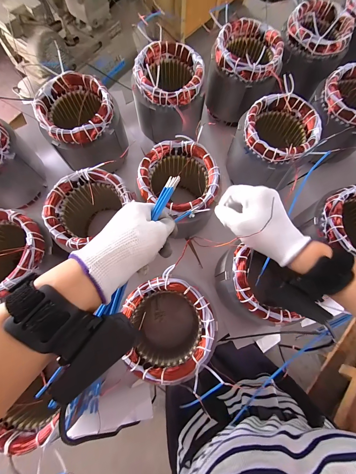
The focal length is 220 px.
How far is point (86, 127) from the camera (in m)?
0.399
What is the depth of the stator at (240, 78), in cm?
51.3
